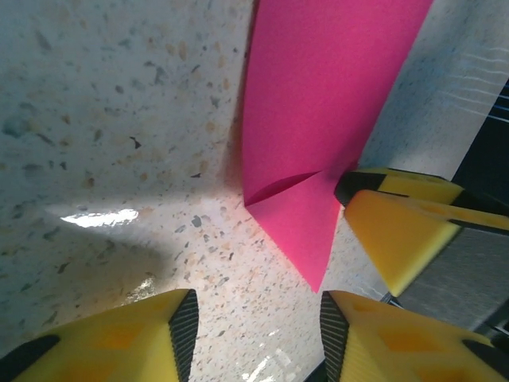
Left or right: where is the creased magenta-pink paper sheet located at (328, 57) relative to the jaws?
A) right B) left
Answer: A
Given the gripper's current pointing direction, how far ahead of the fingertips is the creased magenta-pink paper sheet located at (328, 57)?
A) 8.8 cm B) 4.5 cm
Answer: B
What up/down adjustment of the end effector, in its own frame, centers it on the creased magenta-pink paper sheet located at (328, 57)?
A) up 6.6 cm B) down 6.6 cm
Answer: A
